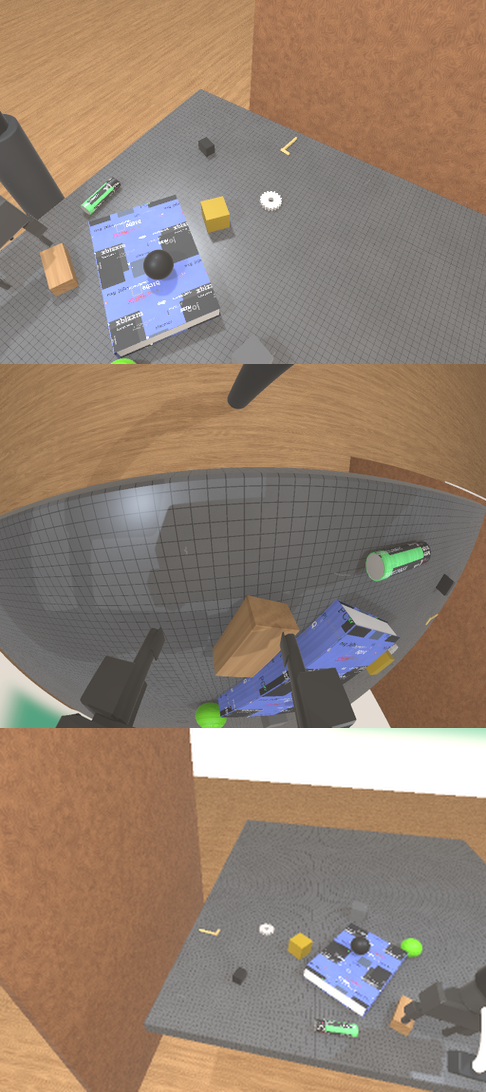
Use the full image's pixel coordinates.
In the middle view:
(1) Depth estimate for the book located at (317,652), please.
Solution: 5.2 inches
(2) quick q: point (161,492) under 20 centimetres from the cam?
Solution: yes
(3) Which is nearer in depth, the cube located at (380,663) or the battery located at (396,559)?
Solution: the battery
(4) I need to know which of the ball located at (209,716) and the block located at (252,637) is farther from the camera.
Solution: the ball
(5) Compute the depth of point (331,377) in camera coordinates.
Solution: 25.2 inches
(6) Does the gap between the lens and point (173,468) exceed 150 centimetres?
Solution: no
